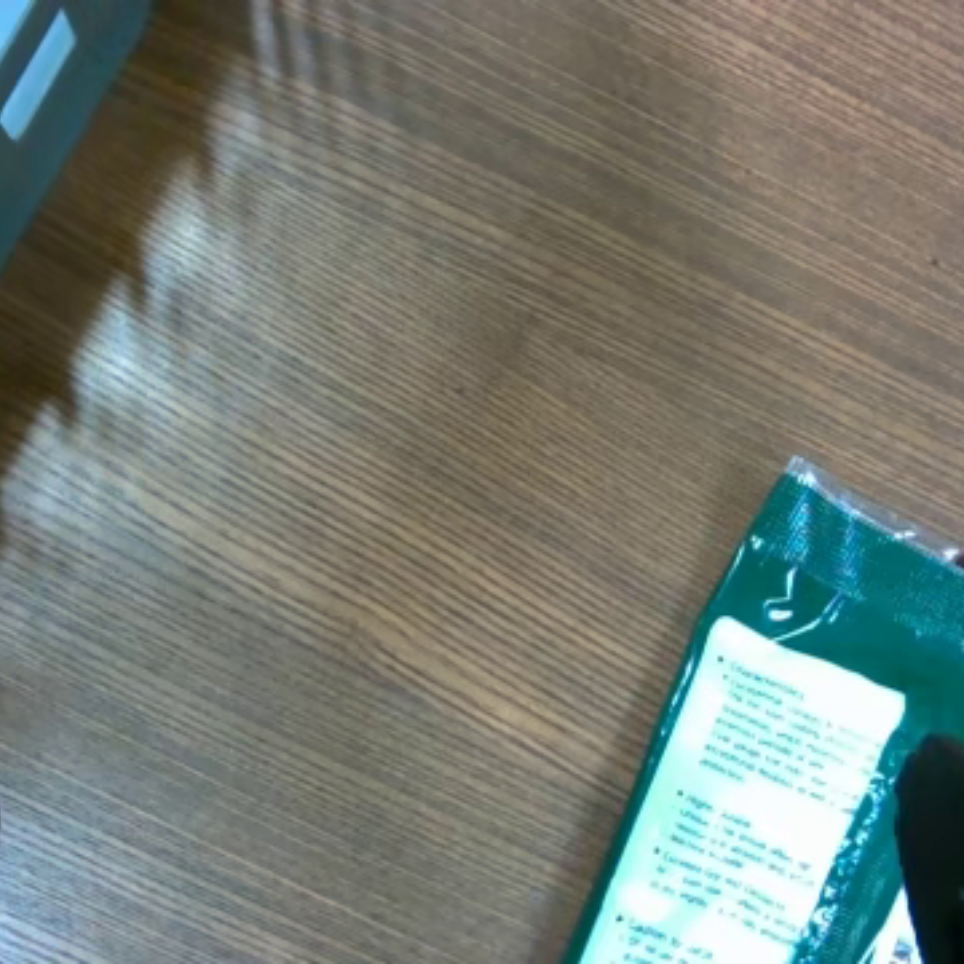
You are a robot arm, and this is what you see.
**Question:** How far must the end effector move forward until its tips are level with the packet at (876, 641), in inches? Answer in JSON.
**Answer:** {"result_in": 5}

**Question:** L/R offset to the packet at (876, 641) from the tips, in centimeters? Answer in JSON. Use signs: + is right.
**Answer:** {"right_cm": 12}

